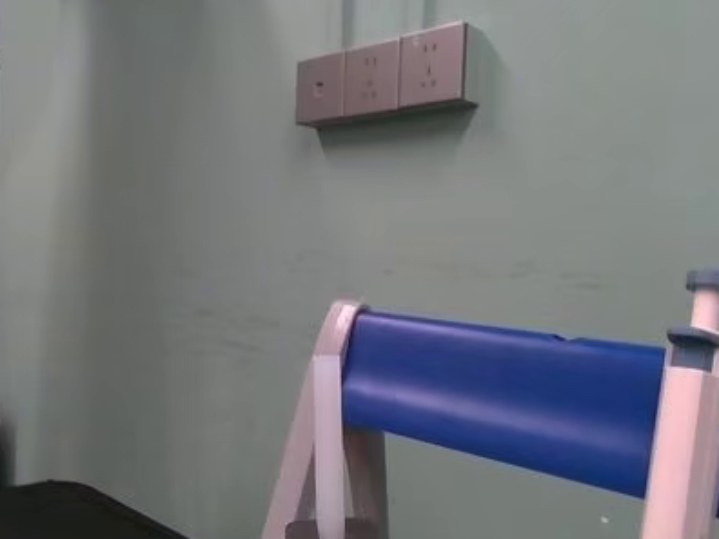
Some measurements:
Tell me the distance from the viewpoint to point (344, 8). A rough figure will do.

The camera is 39 inches from point (344, 8).

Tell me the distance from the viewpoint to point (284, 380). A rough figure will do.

The camera is 41 inches from point (284, 380).

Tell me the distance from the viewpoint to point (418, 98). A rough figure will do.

The camera is 33 inches from point (418, 98).

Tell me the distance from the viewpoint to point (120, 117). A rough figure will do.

The camera is 54 inches from point (120, 117).

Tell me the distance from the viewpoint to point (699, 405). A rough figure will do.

The camera is 11 inches from point (699, 405).

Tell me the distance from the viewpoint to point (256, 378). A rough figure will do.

The camera is 42 inches from point (256, 378).

